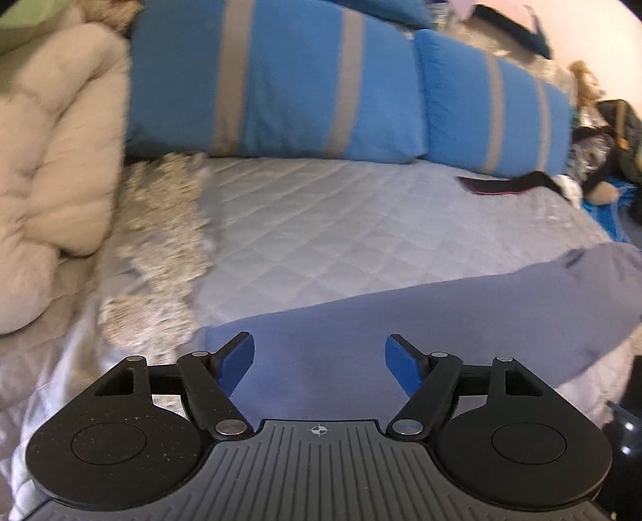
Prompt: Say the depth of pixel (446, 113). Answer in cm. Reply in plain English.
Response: I'd estimate 53 centimetres.

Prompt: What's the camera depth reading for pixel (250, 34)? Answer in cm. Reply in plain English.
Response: 36 centimetres.

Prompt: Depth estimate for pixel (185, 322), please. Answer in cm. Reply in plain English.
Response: Looks like 23 centimetres.

